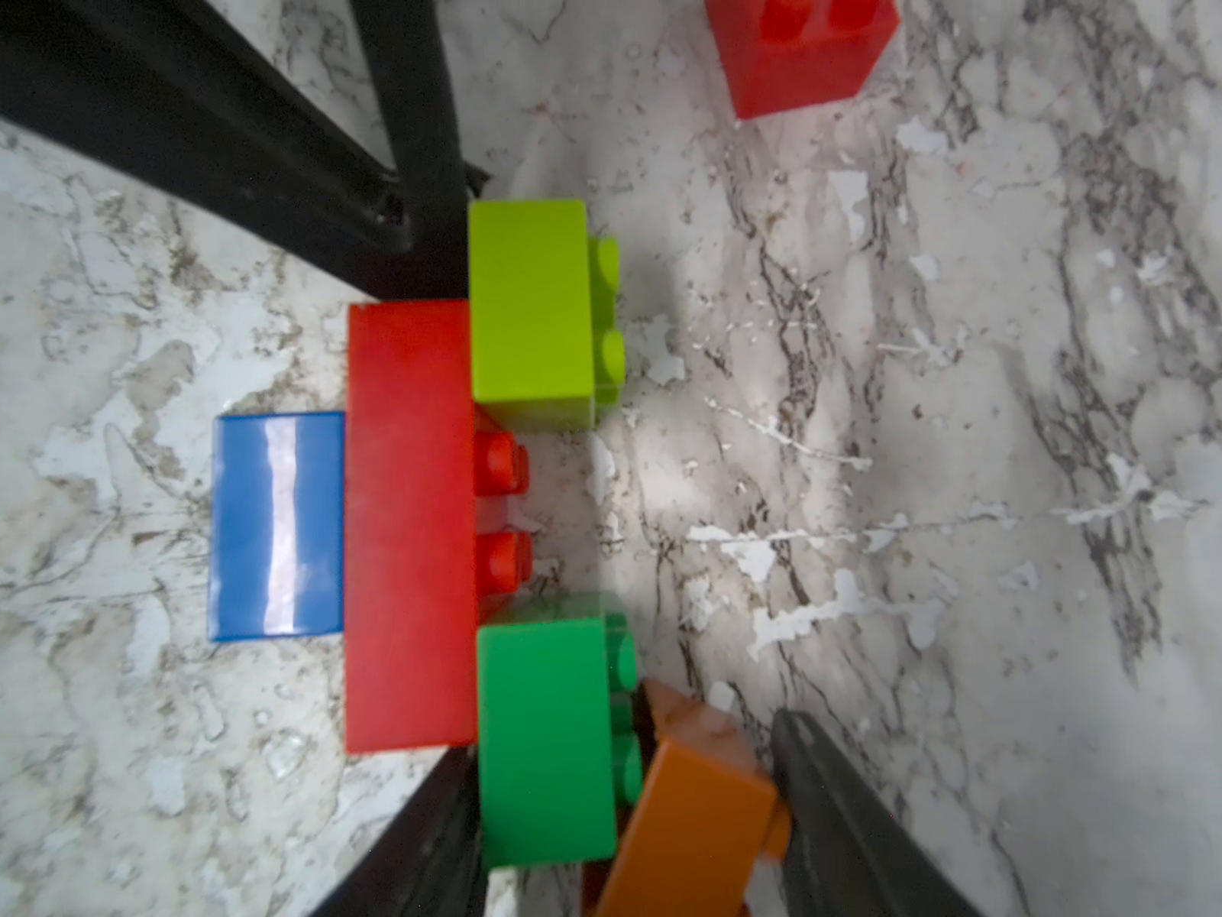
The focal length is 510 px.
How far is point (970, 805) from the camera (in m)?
0.11
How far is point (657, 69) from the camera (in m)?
0.12
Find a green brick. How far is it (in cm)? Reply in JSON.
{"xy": [554, 651], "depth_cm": 7.7}
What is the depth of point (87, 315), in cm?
10.8
